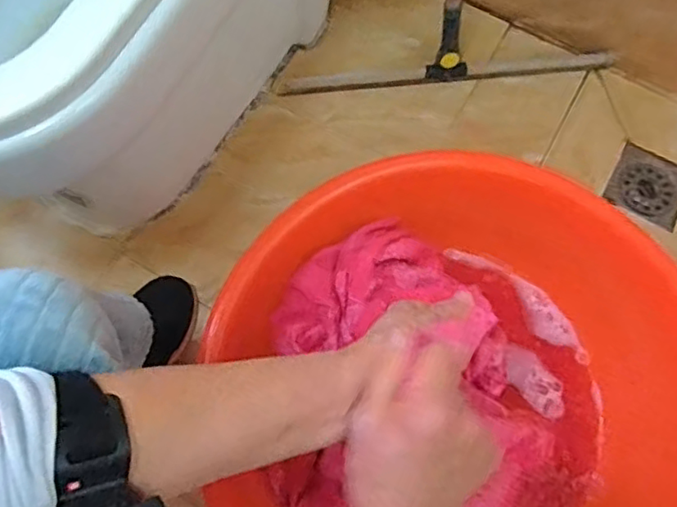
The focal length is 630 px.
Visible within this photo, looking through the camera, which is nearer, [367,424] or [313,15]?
[367,424]

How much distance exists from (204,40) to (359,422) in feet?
1.320

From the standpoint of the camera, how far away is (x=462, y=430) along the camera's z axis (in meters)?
0.351

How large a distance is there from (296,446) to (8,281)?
7.51 inches

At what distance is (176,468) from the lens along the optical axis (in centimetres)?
31.8

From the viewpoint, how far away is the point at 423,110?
3.008 feet

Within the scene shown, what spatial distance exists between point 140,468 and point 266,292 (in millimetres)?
420

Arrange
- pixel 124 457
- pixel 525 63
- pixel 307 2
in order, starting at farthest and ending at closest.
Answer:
1. pixel 525 63
2. pixel 307 2
3. pixel 124 457

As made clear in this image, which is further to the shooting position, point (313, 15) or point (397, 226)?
point (313, 15)

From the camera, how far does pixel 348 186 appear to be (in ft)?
2.329

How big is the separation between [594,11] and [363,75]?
336mm

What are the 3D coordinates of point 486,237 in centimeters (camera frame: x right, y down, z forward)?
(19.0, -2.2, 84.0)

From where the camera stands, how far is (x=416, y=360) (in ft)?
1.194

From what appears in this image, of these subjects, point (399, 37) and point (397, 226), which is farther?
point (399, 37)

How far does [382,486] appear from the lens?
0.349 m

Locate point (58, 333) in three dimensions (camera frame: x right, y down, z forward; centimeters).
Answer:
(-15.7, 4.5, 34.9)

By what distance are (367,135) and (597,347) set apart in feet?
1.330

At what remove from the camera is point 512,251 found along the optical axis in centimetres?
84.5

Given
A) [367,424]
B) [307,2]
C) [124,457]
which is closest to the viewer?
[124,457]

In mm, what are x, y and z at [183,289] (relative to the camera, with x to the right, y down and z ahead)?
(-199, 45, 809)

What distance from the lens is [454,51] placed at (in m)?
0.881

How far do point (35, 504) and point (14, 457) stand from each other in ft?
0.074

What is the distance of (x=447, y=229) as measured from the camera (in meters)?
0.828
